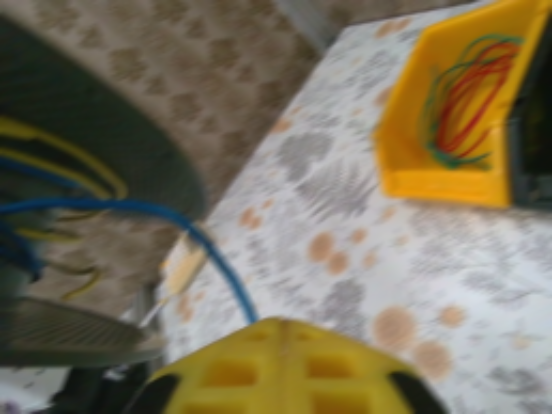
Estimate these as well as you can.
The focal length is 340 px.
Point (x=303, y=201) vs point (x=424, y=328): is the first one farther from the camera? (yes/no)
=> Yes.
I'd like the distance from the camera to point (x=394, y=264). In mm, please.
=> 335
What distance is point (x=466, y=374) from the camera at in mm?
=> 244
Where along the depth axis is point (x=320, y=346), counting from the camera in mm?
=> 73
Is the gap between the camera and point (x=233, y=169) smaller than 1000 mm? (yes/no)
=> Yes.
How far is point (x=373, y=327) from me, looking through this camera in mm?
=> 316
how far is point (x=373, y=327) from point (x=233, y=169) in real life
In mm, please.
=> 580
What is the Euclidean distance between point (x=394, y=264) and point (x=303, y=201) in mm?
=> 198
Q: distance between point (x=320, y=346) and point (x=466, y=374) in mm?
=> 233
